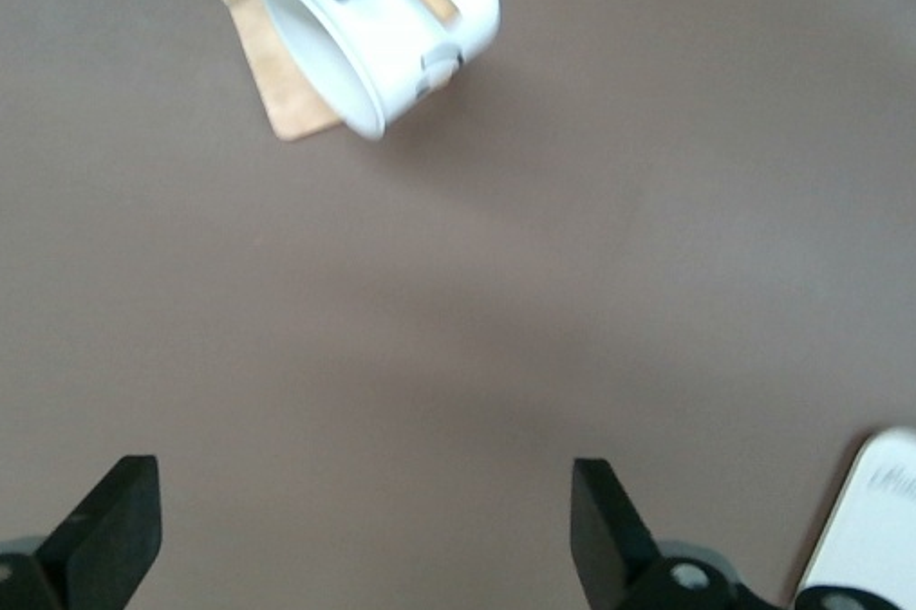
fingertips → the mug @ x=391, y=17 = 22 centimetres
